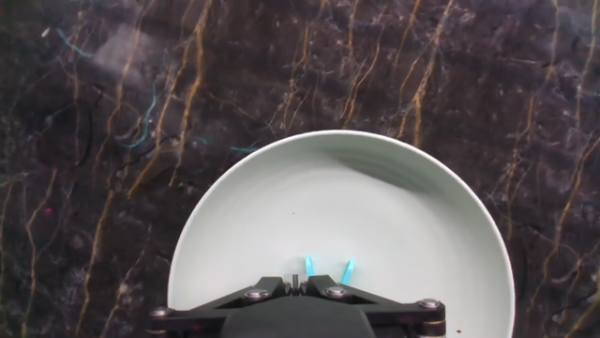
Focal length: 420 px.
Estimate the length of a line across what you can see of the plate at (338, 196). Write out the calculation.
Physical size ≈ 17.5 cm
Opposite edges: (192, 212), (504, 244)
Size in pixels = √((504 - 192)² + (244 - 212)²) = 314 px
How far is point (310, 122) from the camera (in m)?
0.269
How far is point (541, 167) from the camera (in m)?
0.262
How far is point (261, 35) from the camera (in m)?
0.269
